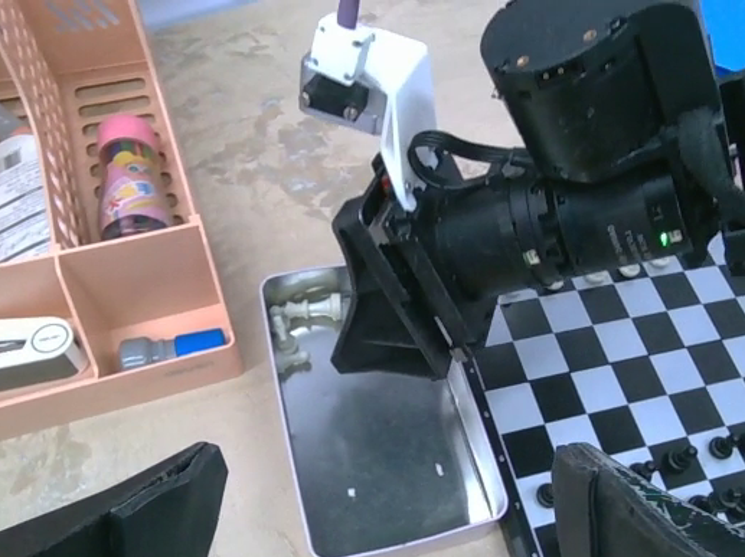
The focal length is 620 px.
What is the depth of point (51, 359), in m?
0.360
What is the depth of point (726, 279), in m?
0.492
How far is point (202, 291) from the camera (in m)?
0.427
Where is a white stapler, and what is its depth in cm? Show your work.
Location: (26, 351)
Edges: (20, 318), (24, 387)
Apparent span = sqrt((24 - 20)^2 + (387 - 318)^2) = 69 px
Actual span ≈ 4.1 cm
Distance = focal length * actual span / apparent span = 620 * 4.1 / 69 = 36.8 cm
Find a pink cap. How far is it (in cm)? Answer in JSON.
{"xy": [124, 125], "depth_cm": 46.3}
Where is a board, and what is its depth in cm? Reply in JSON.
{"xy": [650, 363], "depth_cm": 44.6}
